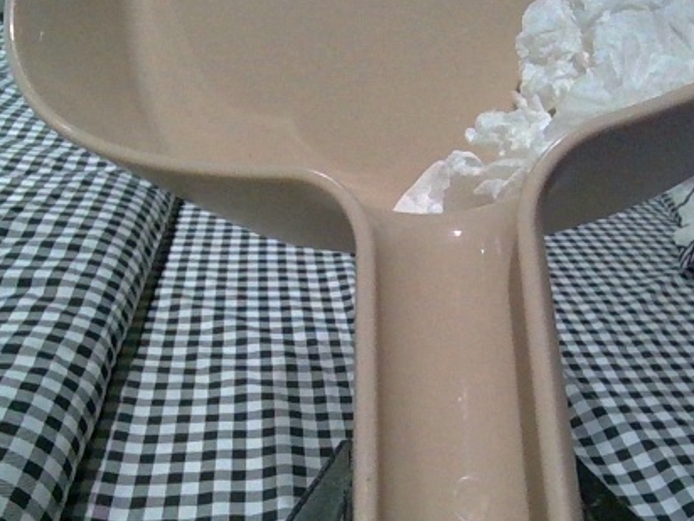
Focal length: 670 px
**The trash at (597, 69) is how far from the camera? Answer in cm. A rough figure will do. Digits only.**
16

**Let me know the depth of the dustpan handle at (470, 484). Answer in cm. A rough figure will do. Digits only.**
8

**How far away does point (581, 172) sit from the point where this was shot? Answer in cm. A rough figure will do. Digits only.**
10

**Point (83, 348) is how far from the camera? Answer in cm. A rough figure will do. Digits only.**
48

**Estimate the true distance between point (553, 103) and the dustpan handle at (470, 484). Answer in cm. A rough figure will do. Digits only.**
11

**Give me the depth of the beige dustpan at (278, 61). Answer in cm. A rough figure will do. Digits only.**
21

